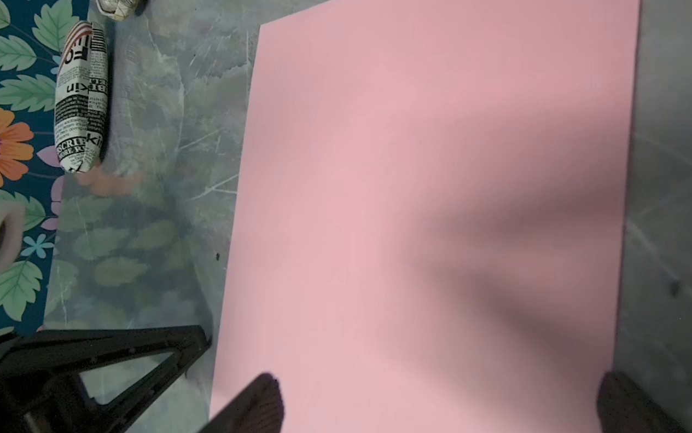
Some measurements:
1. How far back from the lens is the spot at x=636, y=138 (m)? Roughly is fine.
About 0.08 m
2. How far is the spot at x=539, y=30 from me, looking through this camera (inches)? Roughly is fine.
About 4 in
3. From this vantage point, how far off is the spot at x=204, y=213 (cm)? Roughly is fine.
About 28 cm
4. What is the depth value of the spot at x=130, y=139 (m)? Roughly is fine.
About 0.41 m
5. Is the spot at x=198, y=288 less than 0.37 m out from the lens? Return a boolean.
True
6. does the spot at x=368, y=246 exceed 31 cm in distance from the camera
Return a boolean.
False
